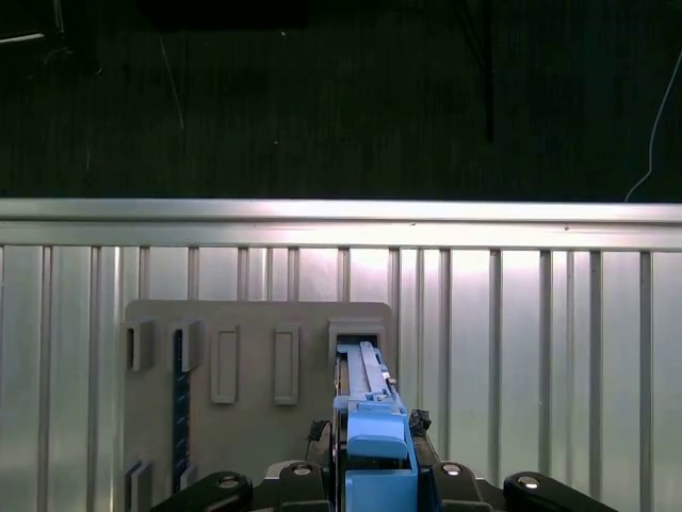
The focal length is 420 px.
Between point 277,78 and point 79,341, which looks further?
point 277,78

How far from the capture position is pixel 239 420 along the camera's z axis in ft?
1.051

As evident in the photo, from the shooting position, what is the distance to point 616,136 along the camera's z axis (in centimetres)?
115.5

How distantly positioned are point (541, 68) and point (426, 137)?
0.375 meters

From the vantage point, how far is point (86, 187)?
1.162 metres

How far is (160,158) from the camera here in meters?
1.162

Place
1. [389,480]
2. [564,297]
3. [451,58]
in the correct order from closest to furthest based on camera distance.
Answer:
[389,480]
[564,297]
[451,58]

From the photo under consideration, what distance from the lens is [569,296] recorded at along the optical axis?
13.05 inches

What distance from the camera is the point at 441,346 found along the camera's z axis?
331 mm

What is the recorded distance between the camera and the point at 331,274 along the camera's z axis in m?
0.332

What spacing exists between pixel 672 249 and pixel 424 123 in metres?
0.903

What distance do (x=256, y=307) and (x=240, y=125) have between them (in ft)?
3.144

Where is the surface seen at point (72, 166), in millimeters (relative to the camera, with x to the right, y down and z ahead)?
(-747, -261, 1162)

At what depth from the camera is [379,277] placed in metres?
0.332

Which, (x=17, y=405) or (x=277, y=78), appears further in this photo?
(x=277, y=78)

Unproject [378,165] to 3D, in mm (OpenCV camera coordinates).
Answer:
(103, -259, 1155)

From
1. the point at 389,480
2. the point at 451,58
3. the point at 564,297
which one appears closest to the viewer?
the point at 389,480

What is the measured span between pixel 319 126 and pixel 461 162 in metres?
0.404

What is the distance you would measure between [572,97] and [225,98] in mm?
962

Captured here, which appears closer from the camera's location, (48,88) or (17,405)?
(17,405)

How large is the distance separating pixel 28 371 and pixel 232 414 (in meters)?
0.170

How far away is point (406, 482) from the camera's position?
0.382 feet

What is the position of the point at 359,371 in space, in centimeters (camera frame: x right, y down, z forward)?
(0.9, 5.3, 20.0)
